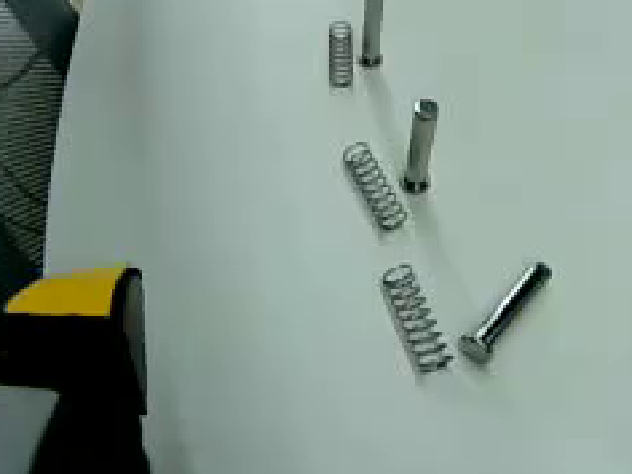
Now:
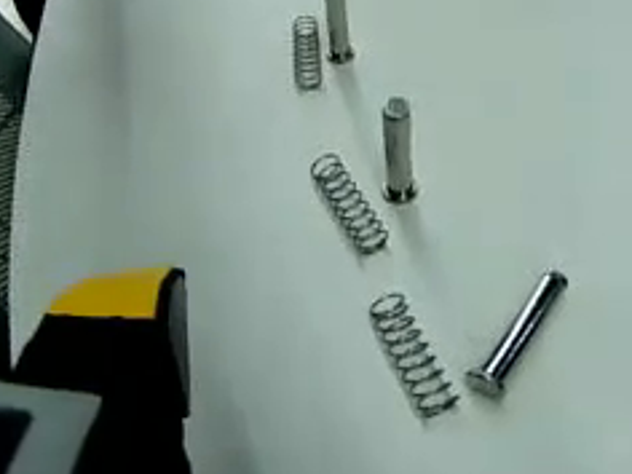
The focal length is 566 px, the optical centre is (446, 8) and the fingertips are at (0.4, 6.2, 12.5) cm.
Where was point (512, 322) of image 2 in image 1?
[500, 300]
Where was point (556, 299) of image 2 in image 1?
[540, 286]
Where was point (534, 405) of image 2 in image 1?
[514, 373]
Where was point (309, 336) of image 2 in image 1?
[327, 296]
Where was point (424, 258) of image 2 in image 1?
[431, 242]
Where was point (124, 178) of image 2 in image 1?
[164, 147]
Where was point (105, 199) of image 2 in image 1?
[145, 165]
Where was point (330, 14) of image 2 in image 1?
[367, 24]
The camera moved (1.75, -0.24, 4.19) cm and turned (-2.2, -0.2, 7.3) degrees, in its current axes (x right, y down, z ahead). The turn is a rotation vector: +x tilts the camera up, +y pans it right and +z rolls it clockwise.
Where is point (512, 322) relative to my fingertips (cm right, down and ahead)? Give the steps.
Same point in image 1: (500, 300)
Lens distortion: too large to triangulate
Estimated depth ≈ 19.7 cm
Right of the camera ≈ 2.6 cm
Down from the camera ≈ 12.4 cm
From the fingertips = (right, down, depth) − fingertips = (2.6, 12.4, 19.7) − (0.4, 6.2, 12.5) = (2.2, 6.2, 7.2) cm
Is that point where the fingertips would close? no
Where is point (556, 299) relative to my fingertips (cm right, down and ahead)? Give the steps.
Same point in image 1: (540, 286)
Lens distortion: large, but it mostly cancels out here
Corrected for the turn = (540, 286) rotated by (2.2, 0.2, -7.3) degrees = (573, 246)
Disparity in y = 246 − 299 = -53 px
Pixels from centre = 246 − 8 = 238 px
Depth = (focal length × move down − pixels from centre × move ahead) ÷ disparity = (566 × (-0.24) − 238 × 4.19) ÷ (-53) = (-135.84 − 997.22) ÷ (-53) = -1133.06 ÷ (-53) = 21.4 cm
Right of the camera ≈ 4.6 cm
Down from the camera ≈ 12.4 cm
From the fingertips = (right, down, depth) − fingertips = (4.6, 12.4, 21.4) − (0.4, 6.2, 12.5) = (4.2, 6.2, 8.9) cm
Is that point where the fingertips would close? no
